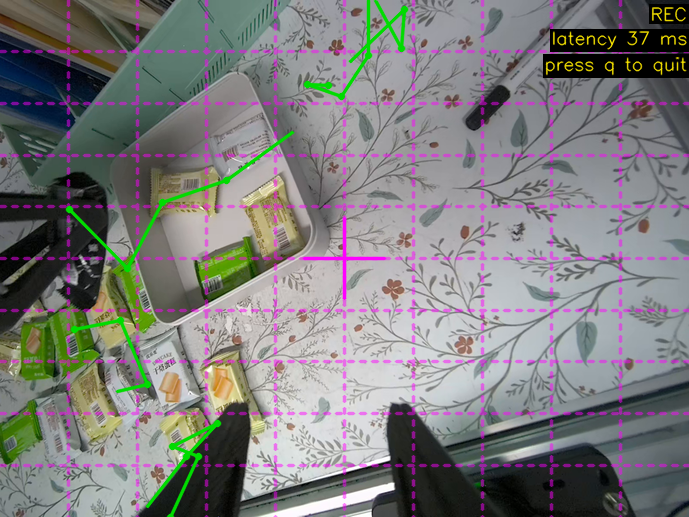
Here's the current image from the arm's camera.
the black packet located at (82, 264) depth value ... 17.5 cm.
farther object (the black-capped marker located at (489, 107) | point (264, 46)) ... Point (264, 46).
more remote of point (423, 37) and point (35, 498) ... Point (35, 498).
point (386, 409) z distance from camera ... 29.0 cm.
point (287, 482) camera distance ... 30.5 cm.
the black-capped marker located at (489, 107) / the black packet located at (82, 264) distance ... 34.4 cm.
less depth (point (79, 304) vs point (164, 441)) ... Point (79, 304).
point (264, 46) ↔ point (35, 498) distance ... 62.8 cm.
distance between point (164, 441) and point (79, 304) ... 23.3 cm.
